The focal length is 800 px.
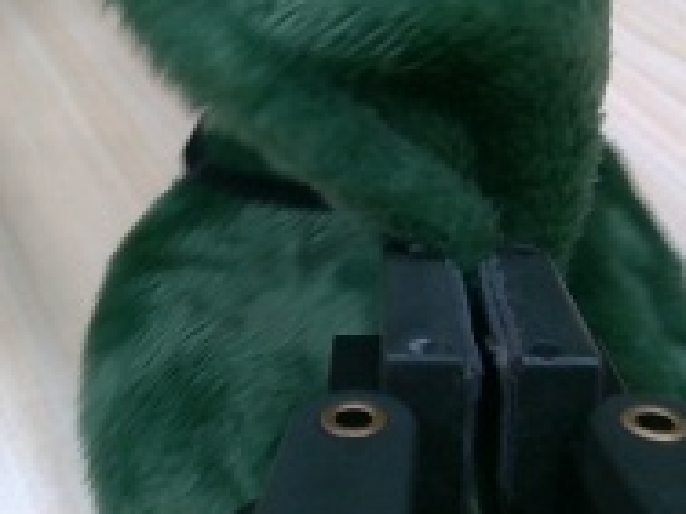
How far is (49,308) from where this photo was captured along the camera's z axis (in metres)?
0.236

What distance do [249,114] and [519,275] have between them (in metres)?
0.036

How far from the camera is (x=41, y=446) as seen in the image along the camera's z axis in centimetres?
21.1

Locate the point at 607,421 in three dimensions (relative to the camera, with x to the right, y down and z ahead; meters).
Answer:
(0.023, 0.014, 0.069)

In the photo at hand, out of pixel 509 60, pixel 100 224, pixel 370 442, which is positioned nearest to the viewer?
pixel 370 442

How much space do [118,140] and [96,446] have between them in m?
0.149

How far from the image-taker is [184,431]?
138 millimetres

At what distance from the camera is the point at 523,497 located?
7.6cm

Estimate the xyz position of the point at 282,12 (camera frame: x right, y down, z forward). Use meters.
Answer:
(-0.007, -0.029, 0.094)

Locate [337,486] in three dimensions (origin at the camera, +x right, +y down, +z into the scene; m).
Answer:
(0.000, 0.018, 0.062)

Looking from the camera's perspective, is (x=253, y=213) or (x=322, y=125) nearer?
(x=322, y=125)

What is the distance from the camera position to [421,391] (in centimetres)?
7.5

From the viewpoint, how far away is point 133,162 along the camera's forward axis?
26.6cm

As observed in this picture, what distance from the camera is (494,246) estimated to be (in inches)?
3.92

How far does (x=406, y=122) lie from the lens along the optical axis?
94 millimetres

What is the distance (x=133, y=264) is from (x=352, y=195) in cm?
7.2

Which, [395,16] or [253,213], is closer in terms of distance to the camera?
[395,16]

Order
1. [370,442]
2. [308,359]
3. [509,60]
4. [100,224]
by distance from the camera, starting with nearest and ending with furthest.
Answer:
[370,442] → [509,60] → [308,359] → [100,224]

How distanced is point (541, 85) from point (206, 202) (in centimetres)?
7.3

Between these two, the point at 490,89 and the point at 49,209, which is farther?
the point at 49,209

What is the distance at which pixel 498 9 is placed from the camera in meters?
0.087

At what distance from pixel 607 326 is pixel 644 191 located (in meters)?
0.127

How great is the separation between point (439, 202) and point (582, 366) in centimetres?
3.0
